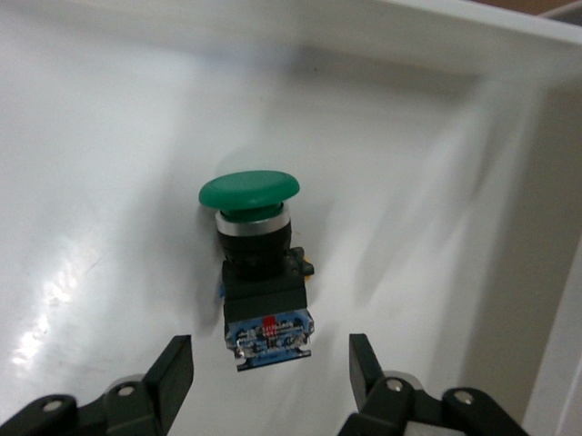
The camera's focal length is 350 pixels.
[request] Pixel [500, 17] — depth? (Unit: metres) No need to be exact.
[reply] From the lens, pixel [500, 17] is about 0.10 metres away.
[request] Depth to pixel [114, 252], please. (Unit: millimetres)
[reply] The z-distance from the camera to pixel [114, 252] is 154 millimetres.
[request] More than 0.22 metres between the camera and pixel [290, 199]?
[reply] No
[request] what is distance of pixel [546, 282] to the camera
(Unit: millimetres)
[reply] In camera coordinates, pixel [546, 282] has a depth of 192 millimetres.
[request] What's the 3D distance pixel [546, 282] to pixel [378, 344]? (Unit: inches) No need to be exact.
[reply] As the crow flies, pixel [546, 282] to pixel [378, 344] is 4 inches.
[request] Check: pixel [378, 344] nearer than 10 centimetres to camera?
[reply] No
